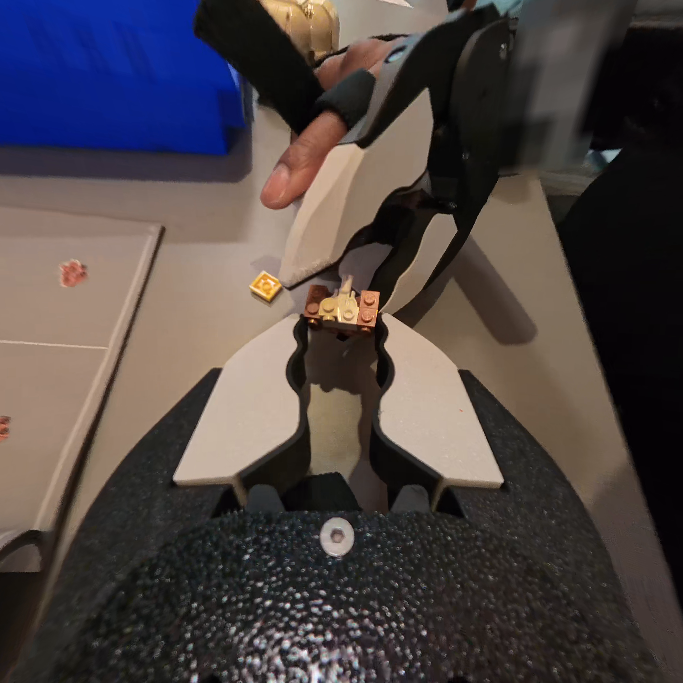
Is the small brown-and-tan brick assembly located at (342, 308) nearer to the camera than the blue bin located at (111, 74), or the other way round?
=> The small brown-and-tan brick assembly.
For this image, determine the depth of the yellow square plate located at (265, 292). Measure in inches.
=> 7.6 in.
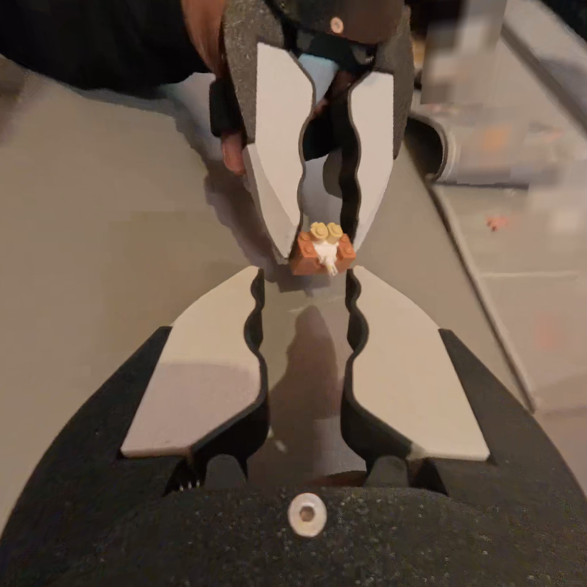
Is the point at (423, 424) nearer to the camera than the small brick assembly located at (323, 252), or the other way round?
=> The point at (423, 424).
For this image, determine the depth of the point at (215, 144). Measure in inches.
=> 10.1 in.
